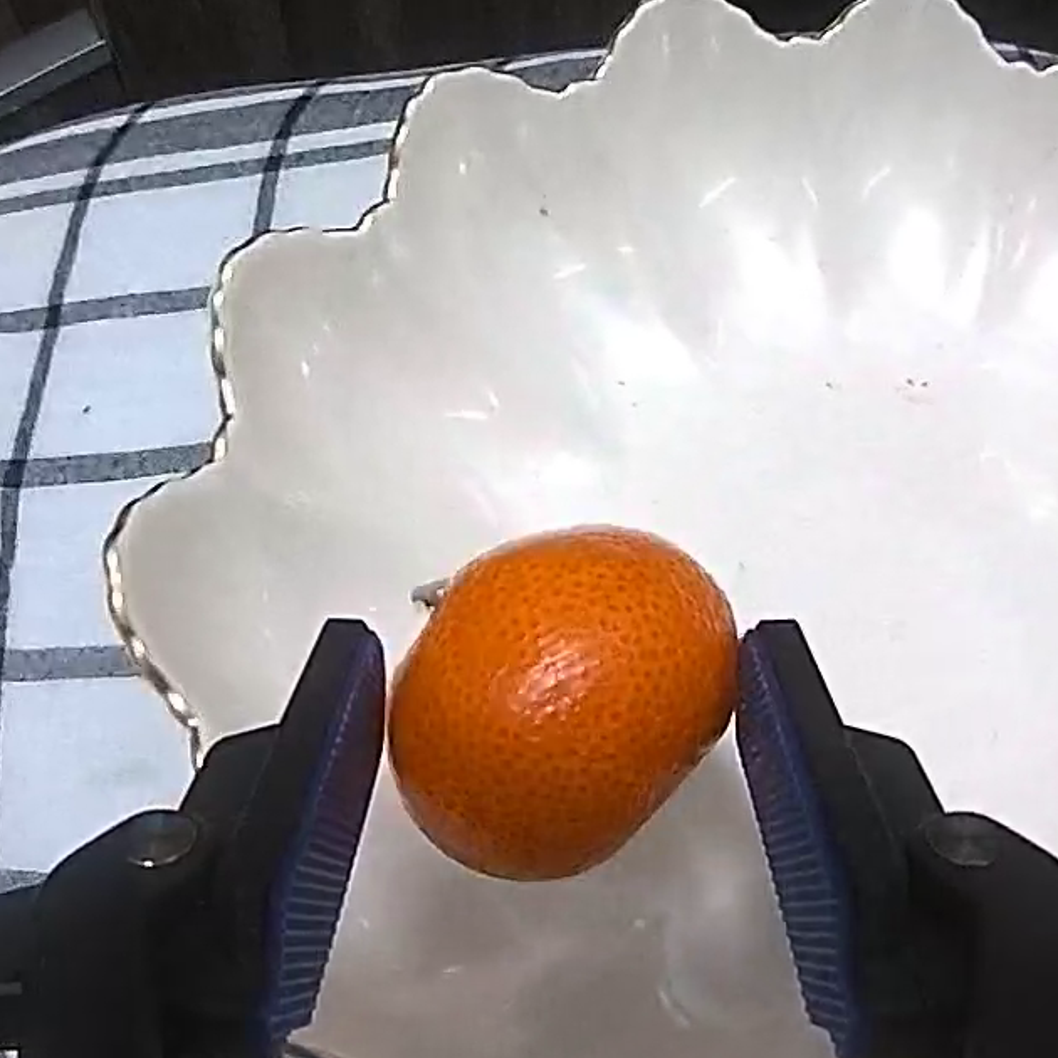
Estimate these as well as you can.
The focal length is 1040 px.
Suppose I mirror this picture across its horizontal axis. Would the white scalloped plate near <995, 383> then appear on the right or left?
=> right
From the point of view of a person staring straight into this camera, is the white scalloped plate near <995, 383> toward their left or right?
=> left
